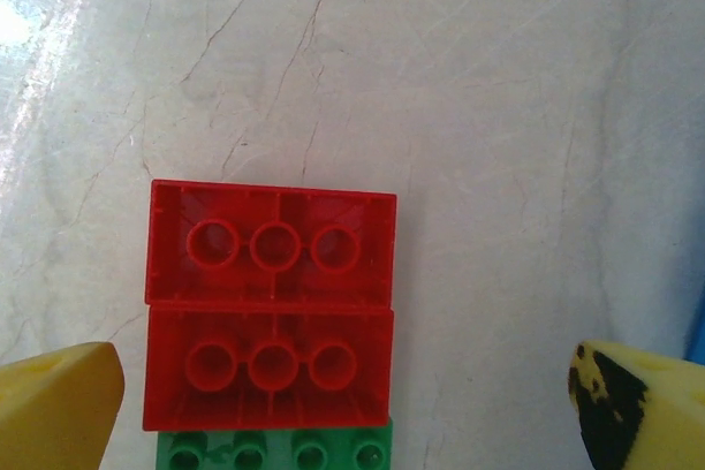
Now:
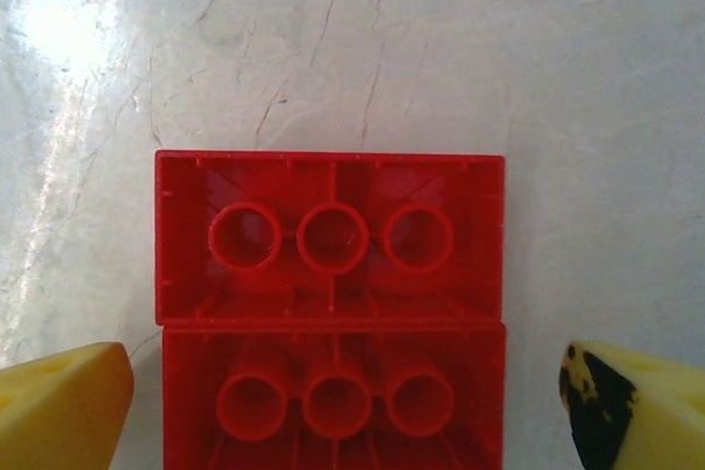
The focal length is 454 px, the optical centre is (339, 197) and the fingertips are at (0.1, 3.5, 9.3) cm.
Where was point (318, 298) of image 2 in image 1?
[263, 291]
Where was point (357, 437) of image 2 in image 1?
[287, 393]
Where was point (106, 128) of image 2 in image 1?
[106, 157]
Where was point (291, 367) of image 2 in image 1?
[241, 341]
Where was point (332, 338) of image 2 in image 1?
[272, 317]
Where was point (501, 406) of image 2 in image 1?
[389, 369]
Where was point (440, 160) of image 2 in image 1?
[352, 195]
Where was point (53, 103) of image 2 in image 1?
[65, 135]
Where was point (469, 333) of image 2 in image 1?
[368, 316]
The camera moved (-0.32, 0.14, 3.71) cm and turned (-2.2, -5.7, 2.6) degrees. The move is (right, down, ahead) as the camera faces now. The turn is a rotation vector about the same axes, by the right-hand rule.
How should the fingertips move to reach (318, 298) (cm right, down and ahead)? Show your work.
In image 1: (263, 291)
Lens distortion: small
Corrected for the turn = (263, 291) rotated by (2.2, 5.7, -2.6) degrees = (313, 274)
Disparity in y = 274 - 298 = -24 px
Pixels from centre = 274 - 197 = 77 px
Depth = (focal length * move down - pixels from centre * move ahead) / disparity = (454 * 0.14 - 77 * 3.71) / (-24) = (63.56 - 285.67) / (-24) = -222.11 / (-24) = 9.3 cm
Right of the camera = (x - centre x) * depth / focal length = (318 - 339) * 9.3 / 454 = -0.4 cm
Down from the camera = (y - centre y) * depth / focal length = (298 - 197) * 9.3 / 454 = 2.1 cm
Offset = (right, down, depth) - fingertips = (-0.4, 2.1, 9.3) - (0.1, 3.5, 9.3) = (-0.5, -1.4, 0.0) cm
Would the fingertips close on that exact spot? maybe
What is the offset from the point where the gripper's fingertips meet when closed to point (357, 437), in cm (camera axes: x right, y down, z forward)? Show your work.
In image 1: (287, 393)
Lens distortion: small
Corrected for the turn = (287, 393) rotated by (2.2, 5.7, -2.6) degrees = (341, 373)
Disparity in y = 373 - 437 = -64 px
Pixels from centre = 373 - 197 = 176 px
Depth = (focal length * move down - pixels from centre * move ahead) / disparity = (454 * 0.14 - 176 * 3.71) / (-64) = (63.56 - 652.96) / (-64) = -589.4 / (-64) = 9.2 cm
Right of the camera = (x - centre x) * depth / focal length = (357 - 339) * 9.2 / 454 = 0.4 cm
Down from the camera = (y - centre y) * depth / focal length = (437 - 197) * 9.2 / 454 = 4.9 cm
Offset = (right, down, depth) - fingertips = (0.4, 4.9, 9.2) - (0.1, 3.5, 9.3) = (0.3, 1.4, -0.1) cm
Would the fingertips close on that exact spot? maybe
